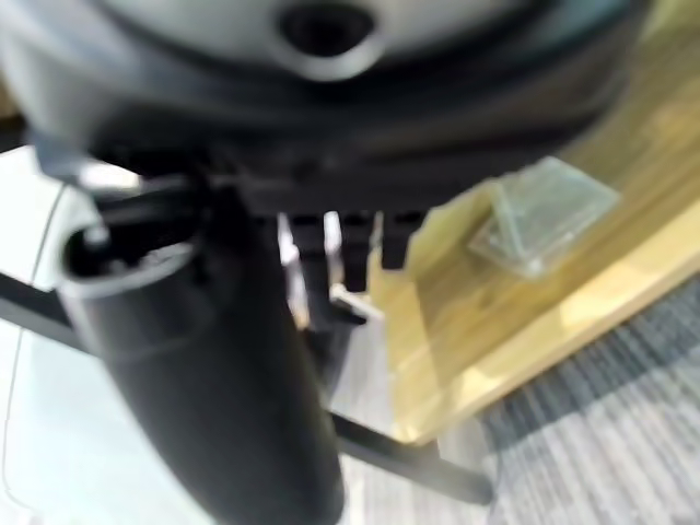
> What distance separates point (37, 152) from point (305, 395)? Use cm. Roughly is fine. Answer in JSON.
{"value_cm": 6}
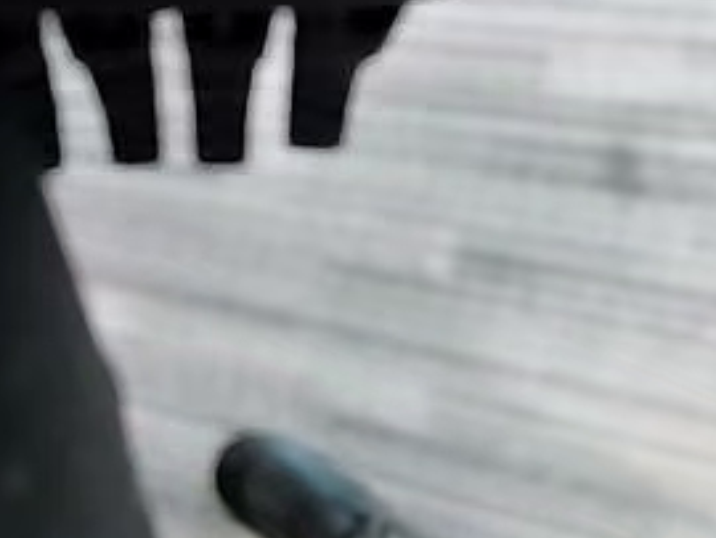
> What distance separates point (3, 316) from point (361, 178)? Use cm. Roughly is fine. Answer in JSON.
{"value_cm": 51}
